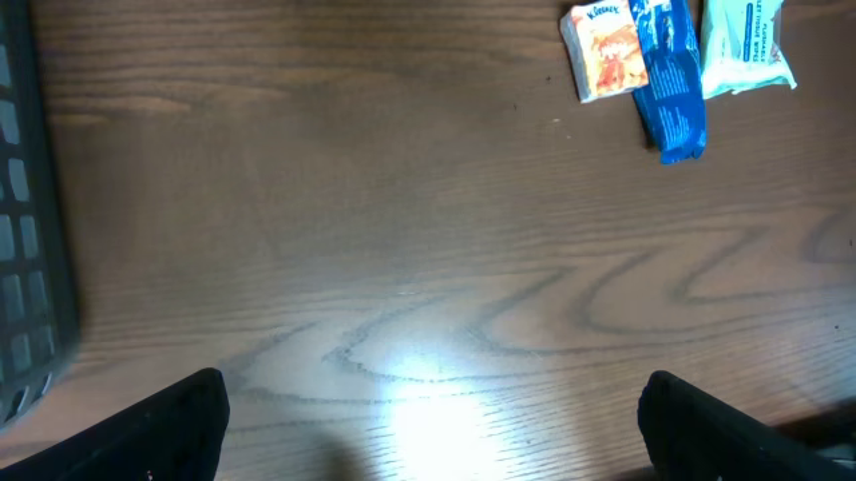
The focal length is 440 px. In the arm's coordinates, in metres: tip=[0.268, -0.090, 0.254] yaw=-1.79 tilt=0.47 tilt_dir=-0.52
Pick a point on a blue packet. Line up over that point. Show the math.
Blue packet: at (670, 102)
Spot straight below the gripper: (381, 279)
Offset right in the picture ≈ 0.234 m
Offset up in the picture ≈ 0.147 m
Picture right, in the arm's axes = (cos(yaw), sin(yaw)) = (cos(-1.79), sin(-1.79)) = (-0.217, -0.976)
Picture up, in the arm's axes = (-sin(yaw), cos(yaw)) = (0.976, -0.217)
Move = offset right * picture right + offset up * picture up = 0.234 * (-0.217, -0.976) + 0.147 * (0.976, -0.217) = (0.093, -0.260) m
Target = tip + move = (0.268, -0.090) + (0.093, -0.260) = (0.361, -0.350) m
Distance to move = sqrt(0.093^2 + (-0.260)^2) = 0.276 m
Lined up before the move (within 0.02 m)? 0.276 >= 0.02, so no
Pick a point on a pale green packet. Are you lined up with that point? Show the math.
Pale green packet: at (744, 64)
Spot straight below the gripper: (381, 279)
Offset right in the picture ≈ 0.310 m
Offset up in the picture ≈ 0.187 m
Picture right, in the arm's axes = (cos(yaw), sin(yaw)) = (cos(-1.79), sin(-1.79)) = (-0.217, -0.976)
Picture up, in the arm's axes = (-sin(yaw), cos(yaw)) = (0.976, -0.217)
Move = offset right * picture right + offset up * picture up = 0.310 * (-0.217, -0.976) + 0.187 * (0.976, -0.217) = (0.115, -0.343) m
Target = tip + move = (0.268, -0.090) + (0.115, -0.343) = (0.383, -0.433) m
Distance to move = sqrt(0.115^2 + (-0.343)^2) = 0.362 m
Lined up (within 0.02 m)? 0.362 >= 0.02, so no
